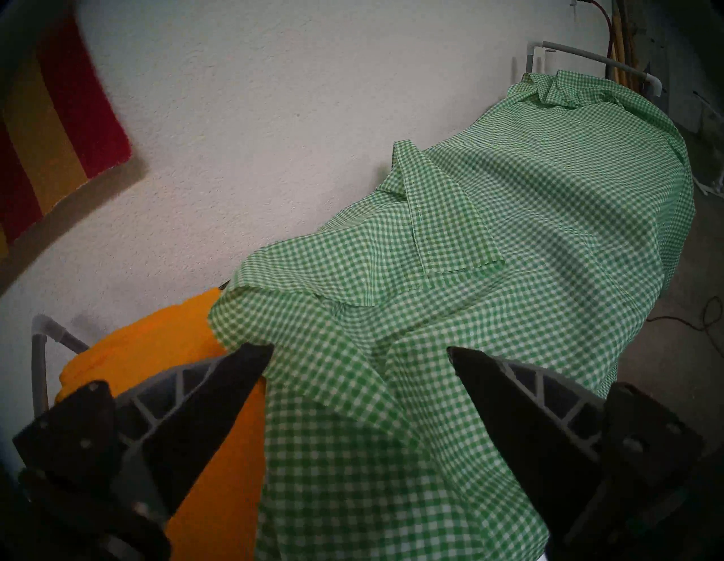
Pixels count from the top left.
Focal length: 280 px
Which one's further back, the folded orange cloth at pixel [157, 351] or the green-and-white gingham cloth at pixel [490, 235]?
=> The green-and-white gingham cloth is further away.
Estimate the camera's range to the surface at [284, 114].
=> I'd estimate 28.5 cm.
Compute the depth of the surface at [132, 236] in camera coordinates.
=> Around 24.6 cm.
What's the camera's distance to the surface at [208, 135]?
=> Maybe 24.8 cm.
